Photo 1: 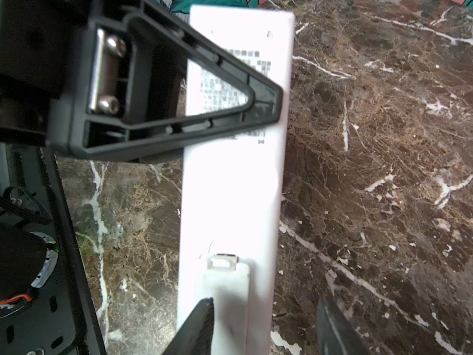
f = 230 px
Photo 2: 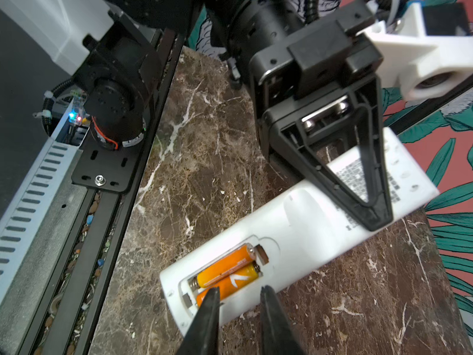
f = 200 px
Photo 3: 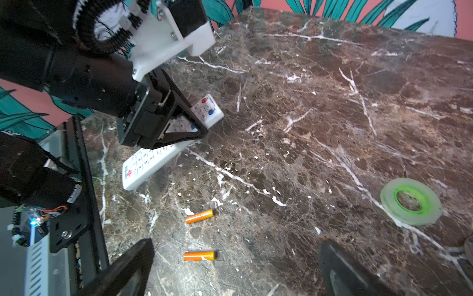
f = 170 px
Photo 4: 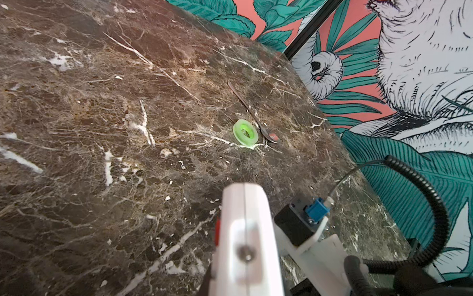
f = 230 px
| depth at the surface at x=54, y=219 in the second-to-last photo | 31.3 cm. |
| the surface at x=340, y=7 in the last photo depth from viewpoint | 78.7 cm. |
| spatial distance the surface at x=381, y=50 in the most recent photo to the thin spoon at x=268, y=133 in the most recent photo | 52.6 cm. |
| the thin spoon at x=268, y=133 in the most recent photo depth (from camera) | 47.0 cm. |
